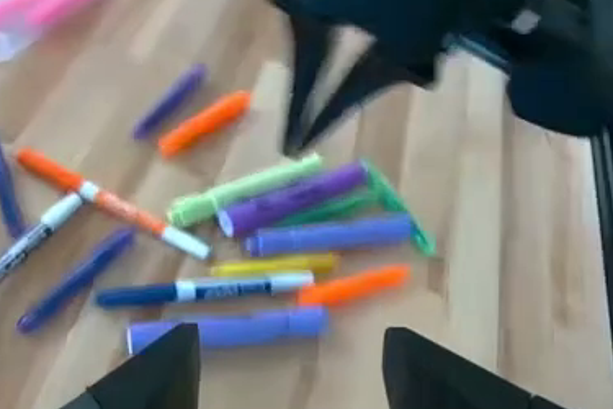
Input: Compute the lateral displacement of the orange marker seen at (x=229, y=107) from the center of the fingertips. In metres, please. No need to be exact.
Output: 0.03 metres left
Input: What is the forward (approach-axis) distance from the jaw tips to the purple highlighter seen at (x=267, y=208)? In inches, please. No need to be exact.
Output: 10 inches
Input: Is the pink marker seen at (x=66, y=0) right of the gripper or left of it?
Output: left
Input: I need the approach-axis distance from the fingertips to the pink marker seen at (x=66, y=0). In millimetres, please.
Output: 347 millimetres
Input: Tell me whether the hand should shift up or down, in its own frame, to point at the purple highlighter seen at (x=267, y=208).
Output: down
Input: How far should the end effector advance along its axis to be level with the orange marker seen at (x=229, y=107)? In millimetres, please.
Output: 317 millimetres
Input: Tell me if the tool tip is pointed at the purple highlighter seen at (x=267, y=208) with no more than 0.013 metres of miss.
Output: nope
